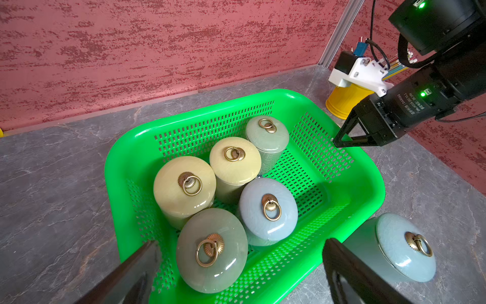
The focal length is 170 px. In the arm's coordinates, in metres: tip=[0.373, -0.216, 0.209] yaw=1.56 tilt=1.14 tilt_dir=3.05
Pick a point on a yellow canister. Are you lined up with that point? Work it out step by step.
Yellow canister: pixel (183, 186)
Where the gripper would land if lowered vertically: (224, 268)
Error right in the picture ≈ -0.056 m
Error up in the picture ≈ 0.081 m
Picture right, in the arm's axes = (cos(yaw), sin(yaw)) = (cos(1.56), sin(1.56)) = (0.011, 1.000)
Picture up, in the arm's axes = (-sin(yaw), cos(yaw)) = (-1.000, 0.011)
Move = error right × picture right + error up × picture up = -0.056 × (0.011, 1.000) + 0.081 × (-1.000, 0.011) = (-0.082, -0.055) m
Goal = tip + move = (0.373, -0.216) + (-0.082, -0.055) = (0.291, -0.271) m
Distance to move = √((-0.082)² + (-0.055)²) = 0.099 m
Lined up (within 0.02 m)? 0.099 ≥ 0.02, so no
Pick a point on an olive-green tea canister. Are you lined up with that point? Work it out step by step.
Olive-green tea canister: pixel (211, 249)
Where the gripper would land if lowered vertically: (224, 268)
Error right in the picture ≈ -0.014 m
Error up in the picture ≈ 0.015 m
Picture right, in the arm's axes = (cos(yaw), sin(yaw)) = (cos(1.56), sin(1.56)) = (0.011, 1.000)
Picture up, in the arm's axes = (-sin(yaw), cos(yaw)) = (-1.000, 0.011)
Move = error right × picture right + error up × picture up = -0.014 × (0.011, 1.000) + 0.015 × (-1.000, 0.011) = (-0.015, -0.014) m
Goal = tip + move = (0.373, -0.216) + (-0.015, -0.014) = (0.358, -0.230) m
Distance to move = √((-0.015)² + (-0.014)²) = 0.021 m
Lined up (within 0.02 m)? 0.021 ≥ 0.02, so no
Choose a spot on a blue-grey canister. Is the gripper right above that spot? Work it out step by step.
Blue-grey canister: pixel (268, 210)
Where the gripper would land if lowered vertically: (224, 268)
Error right in the picture ≈ 0.053 m
Error up in the picture ≈ 0.060 m
Picture right, in the arm's axes = (cos(yaw), sin(yaw)) = (cos(1.56), sin(1.56)) = (0.011, 1.000)
Picture up, in the arm's axes = (-sin(yaw), cos(yaw)) = (-1.000, 0.011)
Move = error right × picture right + error up × picture up = 0.053 × (0.011, 1.000) + 0.060 × (-1.000, 0.011) = (-0.059, 0.054) m
Goal = tip + move = (0.373, -0.216) + (-0.059, 0.054) = (0.314, -0.162) m
Distance to move = √((-0.059)² + 0.054²) = 0.080 m
Lined up (within 0.02 m)? 0.080 ≥ 0.02, so no
